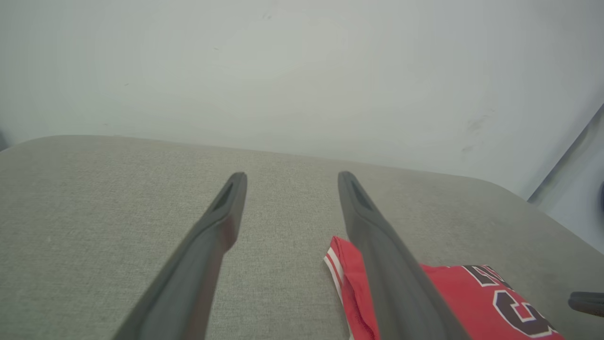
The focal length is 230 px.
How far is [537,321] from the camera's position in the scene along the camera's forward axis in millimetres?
203

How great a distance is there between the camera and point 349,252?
0.247 meters

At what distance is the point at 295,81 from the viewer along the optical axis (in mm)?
605

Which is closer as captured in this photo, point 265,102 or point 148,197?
point 148,197

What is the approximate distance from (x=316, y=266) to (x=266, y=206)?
4.15 inches

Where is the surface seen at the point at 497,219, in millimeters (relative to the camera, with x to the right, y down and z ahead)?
(364, 107, 422)

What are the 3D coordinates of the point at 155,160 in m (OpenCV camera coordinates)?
(-0.234, -0.003, 0.365)

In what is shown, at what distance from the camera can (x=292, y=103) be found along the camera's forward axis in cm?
63.1

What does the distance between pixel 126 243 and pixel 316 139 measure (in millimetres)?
538

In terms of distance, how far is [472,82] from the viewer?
69.5 cm

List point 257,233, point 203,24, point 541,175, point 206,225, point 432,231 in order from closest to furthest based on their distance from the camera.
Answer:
point 206,225
point 257,233
point 432,231
point 203,24
point 541,175

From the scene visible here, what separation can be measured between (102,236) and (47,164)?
19.0cm

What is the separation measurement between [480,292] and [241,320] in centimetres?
23.3

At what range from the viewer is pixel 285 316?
0.655 feet

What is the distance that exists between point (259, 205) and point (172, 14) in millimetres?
480

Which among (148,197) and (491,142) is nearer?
(148,197)

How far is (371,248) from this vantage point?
0.237 ft

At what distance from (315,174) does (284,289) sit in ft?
0.768

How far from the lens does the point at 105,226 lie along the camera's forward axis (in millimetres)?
234

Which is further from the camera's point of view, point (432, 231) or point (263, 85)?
point (263, 85)

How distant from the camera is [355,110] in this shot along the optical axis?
2.202 ft

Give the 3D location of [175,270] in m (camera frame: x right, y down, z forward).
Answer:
(-0.034, 0.029, 0.061)

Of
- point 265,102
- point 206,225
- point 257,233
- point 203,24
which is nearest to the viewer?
point 206,225
